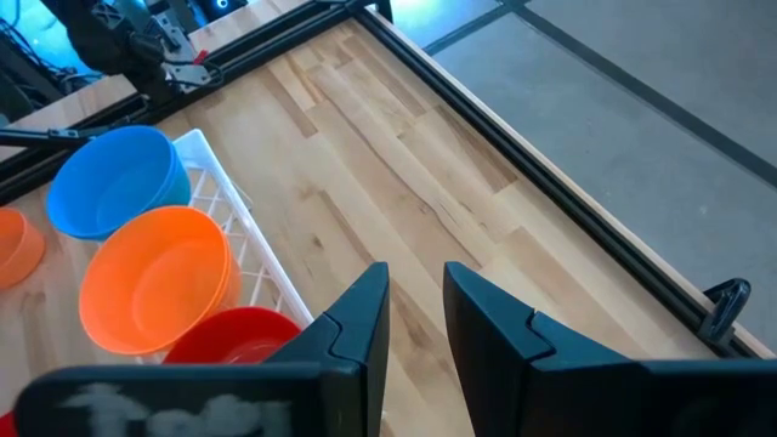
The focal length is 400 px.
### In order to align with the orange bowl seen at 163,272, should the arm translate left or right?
Left

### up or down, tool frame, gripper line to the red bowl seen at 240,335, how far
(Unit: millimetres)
Down 132 mm

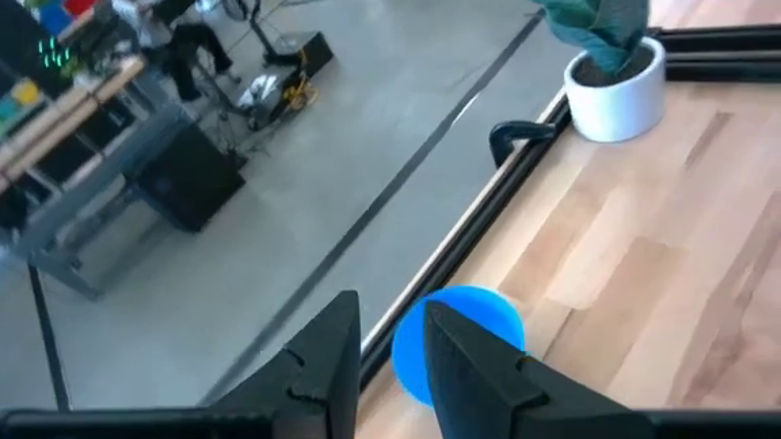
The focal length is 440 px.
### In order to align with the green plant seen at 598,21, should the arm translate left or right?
Right

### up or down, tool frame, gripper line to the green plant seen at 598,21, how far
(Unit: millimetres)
Up 112 mm

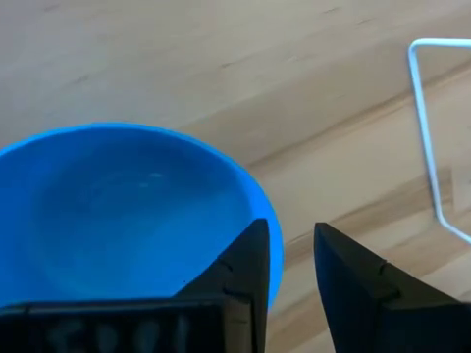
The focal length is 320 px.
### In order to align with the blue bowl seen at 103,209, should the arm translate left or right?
Left

